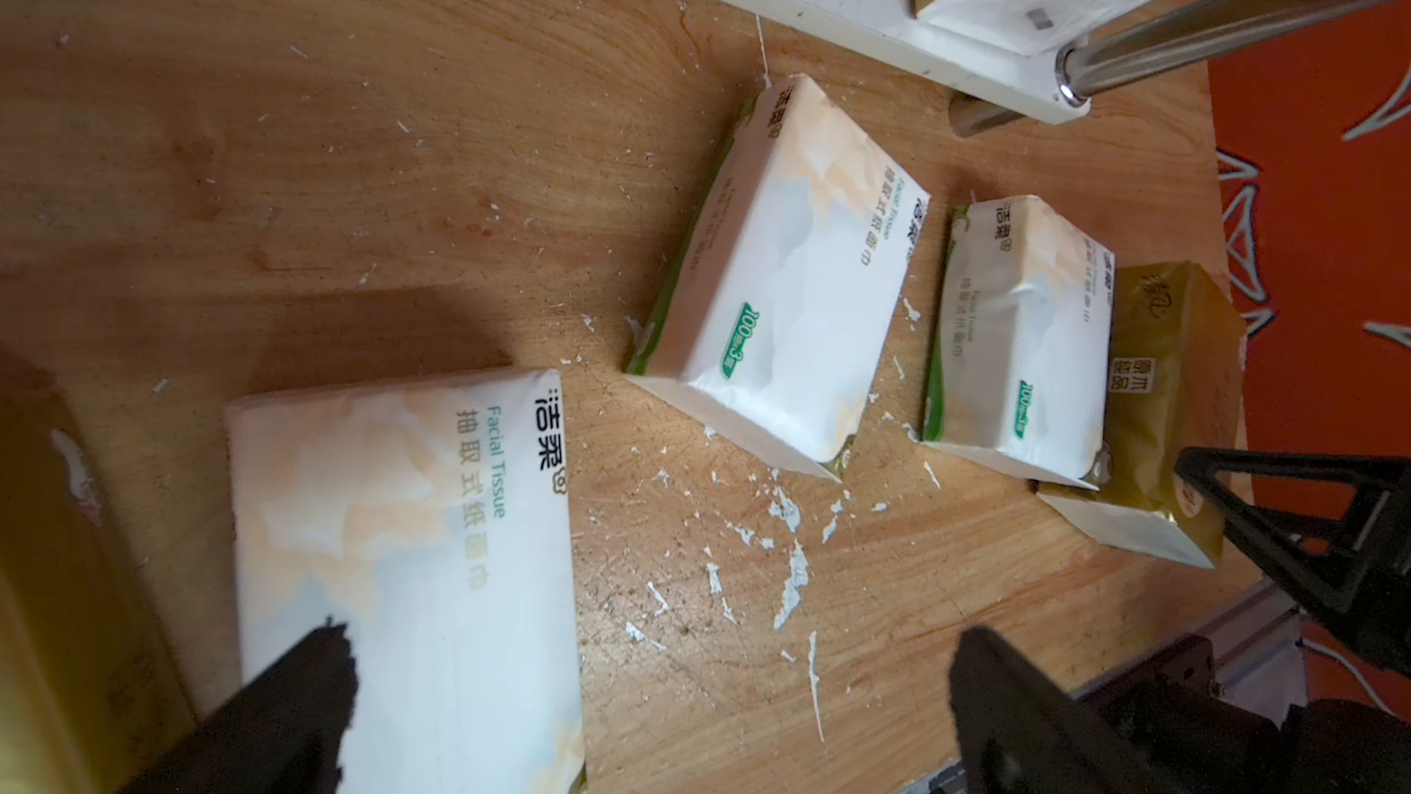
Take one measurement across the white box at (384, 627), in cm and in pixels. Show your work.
Physical size ~ 8.6 cm
Edges: (241, 637), (574, 614)
Apparent size = sqrt((574 - 241)**2 + (637 - 614)**2) = 334 px
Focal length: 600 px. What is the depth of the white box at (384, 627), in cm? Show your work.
Distance from the camera = focal length * physical size / apparent size = 600 * 8.6 / 334 = 15.4 cm
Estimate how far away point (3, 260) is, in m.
0.167
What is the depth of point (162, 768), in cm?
6.7
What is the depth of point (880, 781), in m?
0.310
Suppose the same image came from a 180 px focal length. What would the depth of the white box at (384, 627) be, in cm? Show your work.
Distance from the camera = focal length * physical size / apparent size = 180 * 8.6 / 334 = 4.6 cm
